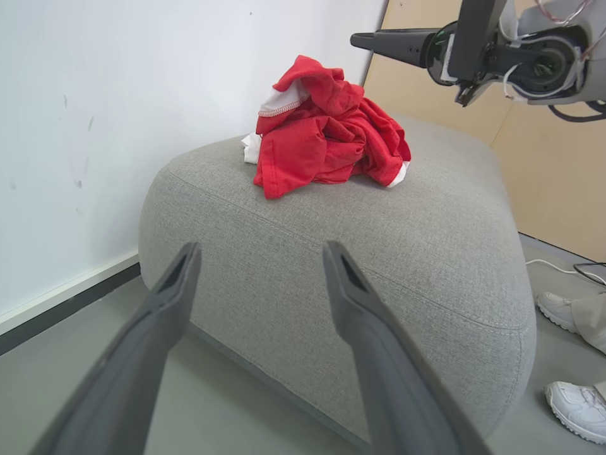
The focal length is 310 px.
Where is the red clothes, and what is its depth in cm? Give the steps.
Location: (326, 138)
Edges: (317, 61), (330, 183)
Apparent size = √((330 - 317)² + (183 - 61)²) = 123 px
True size ≈ 15.2 cm
Distance from the camera = focal length × true size / apparent size = 310 × 15.2 / 123 = 38.3 cm
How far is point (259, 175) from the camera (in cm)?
40.8
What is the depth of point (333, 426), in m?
0.43
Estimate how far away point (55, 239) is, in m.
0.49
